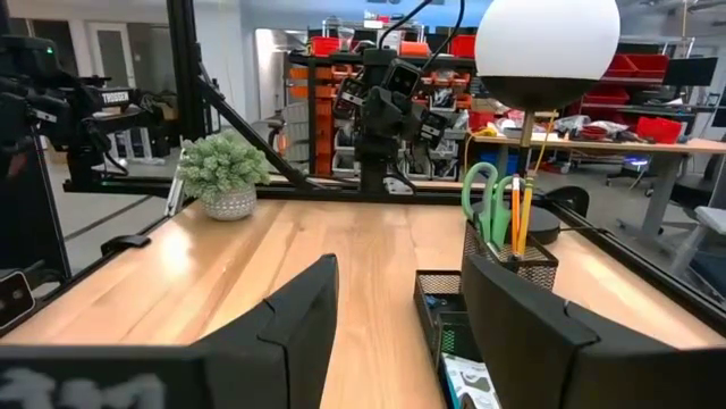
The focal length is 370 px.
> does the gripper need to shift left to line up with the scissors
No
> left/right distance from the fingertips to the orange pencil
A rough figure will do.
6 inches right, more or less.
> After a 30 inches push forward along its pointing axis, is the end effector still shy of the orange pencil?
No
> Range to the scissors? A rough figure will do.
Close to 16 inches.
